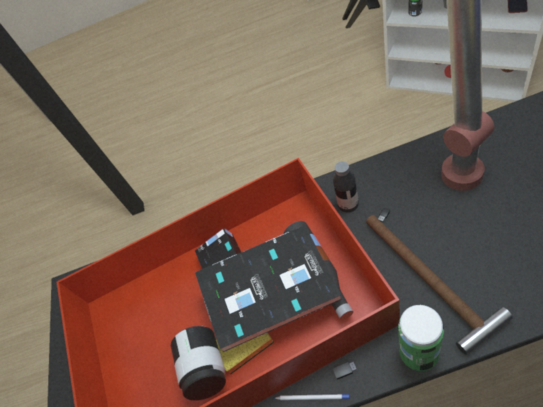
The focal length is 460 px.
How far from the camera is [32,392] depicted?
1.936 m

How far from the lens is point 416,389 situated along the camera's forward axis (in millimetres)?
1595

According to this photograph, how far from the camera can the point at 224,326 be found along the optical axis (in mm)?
868

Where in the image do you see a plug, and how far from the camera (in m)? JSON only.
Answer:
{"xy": [344, 370], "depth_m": 0.854}

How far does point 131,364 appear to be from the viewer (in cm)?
96.9

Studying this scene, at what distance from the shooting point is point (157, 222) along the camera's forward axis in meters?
2.317

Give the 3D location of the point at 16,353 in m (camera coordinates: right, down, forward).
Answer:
(-1.156, 0.682, 2.065)

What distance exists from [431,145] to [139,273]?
773 mm

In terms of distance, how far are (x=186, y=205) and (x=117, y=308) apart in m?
1.300

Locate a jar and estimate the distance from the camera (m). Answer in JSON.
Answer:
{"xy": [198, 363], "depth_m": 0.817}

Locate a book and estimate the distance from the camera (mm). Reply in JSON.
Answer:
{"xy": [266, 287], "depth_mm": 896}

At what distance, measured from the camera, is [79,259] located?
2.296m

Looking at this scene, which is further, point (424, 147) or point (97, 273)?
point (424, 147)

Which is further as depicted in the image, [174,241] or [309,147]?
[309,147]

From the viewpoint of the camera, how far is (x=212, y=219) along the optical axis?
3.471 ft

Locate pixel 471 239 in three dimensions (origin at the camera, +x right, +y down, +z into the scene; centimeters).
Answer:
(41.9, 7.5, 95.4)

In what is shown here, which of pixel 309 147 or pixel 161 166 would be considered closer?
pixel 309 147

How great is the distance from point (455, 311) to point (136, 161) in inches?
83.90

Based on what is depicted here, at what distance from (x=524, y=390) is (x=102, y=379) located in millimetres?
1344

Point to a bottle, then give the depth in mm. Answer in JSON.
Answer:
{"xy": [345, 188], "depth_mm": 987}

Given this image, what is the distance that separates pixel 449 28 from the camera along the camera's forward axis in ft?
2.508
